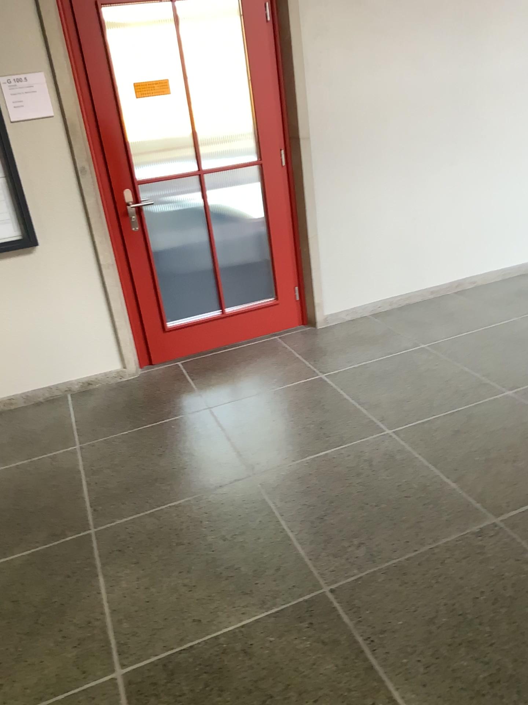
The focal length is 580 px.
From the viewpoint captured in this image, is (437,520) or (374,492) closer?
(437,520)

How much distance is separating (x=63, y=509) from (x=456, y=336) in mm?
2425

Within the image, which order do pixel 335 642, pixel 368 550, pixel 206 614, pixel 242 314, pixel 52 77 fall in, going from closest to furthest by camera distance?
pixel 335 642
pixel 206 614
pixel 368 550
pixel 52 77
pixel 242 314

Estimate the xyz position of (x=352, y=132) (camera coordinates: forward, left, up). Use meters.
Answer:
(3.61, -0.54, 1.35)

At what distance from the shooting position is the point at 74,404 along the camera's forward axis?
3307mm

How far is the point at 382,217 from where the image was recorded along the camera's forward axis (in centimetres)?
390

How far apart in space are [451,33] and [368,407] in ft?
8.09

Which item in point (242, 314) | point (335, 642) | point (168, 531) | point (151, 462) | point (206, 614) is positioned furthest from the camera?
point (242, 314)

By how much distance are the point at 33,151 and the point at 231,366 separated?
1589 millimetres

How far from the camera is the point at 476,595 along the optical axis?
181 centimetres

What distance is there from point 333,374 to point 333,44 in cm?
192

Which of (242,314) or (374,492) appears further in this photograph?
(242,314)

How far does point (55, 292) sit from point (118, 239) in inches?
18.2

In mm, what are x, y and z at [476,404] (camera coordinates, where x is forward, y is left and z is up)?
(2822, -1021, -263)

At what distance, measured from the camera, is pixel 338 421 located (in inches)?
112

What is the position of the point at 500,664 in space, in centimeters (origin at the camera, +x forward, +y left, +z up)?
(160, -65, -86)

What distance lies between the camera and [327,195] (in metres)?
3.68

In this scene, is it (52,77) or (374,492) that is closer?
(374,492)

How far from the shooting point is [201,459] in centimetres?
267

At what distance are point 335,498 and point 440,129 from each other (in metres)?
2.69

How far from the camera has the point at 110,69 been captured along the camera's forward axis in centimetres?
305

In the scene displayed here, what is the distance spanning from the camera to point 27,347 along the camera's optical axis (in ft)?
10.9

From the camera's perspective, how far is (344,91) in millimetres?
3504
